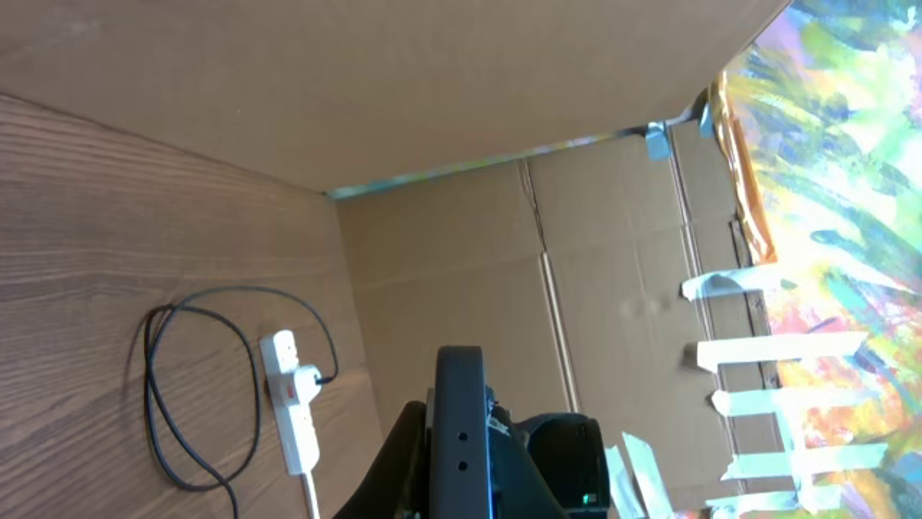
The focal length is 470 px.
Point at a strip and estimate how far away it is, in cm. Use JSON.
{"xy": [817, 345], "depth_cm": 94.6}
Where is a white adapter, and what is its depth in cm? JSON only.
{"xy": [293, 379], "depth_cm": 64.9}
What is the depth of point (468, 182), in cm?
103.1
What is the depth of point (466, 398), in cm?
8.5
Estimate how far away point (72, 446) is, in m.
0.379
